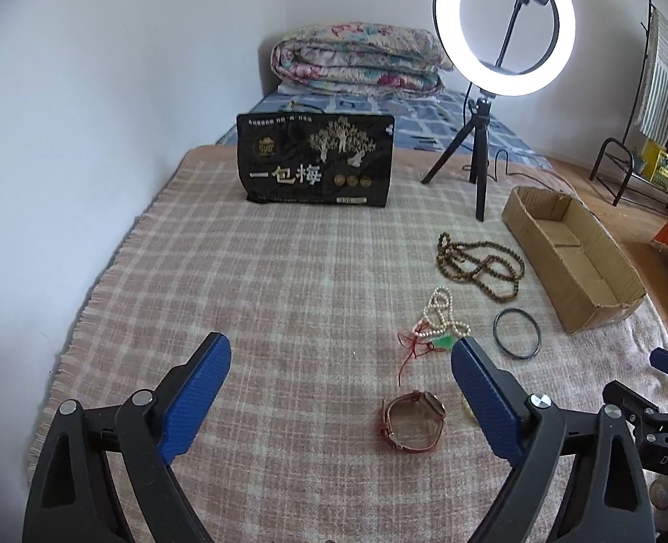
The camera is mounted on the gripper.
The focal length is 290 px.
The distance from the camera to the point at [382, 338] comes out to 29.9 cm.
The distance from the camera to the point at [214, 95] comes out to 64.2 cm.
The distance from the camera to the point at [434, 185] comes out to 51.9 cm.
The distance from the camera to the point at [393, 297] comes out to 33.8 cm.
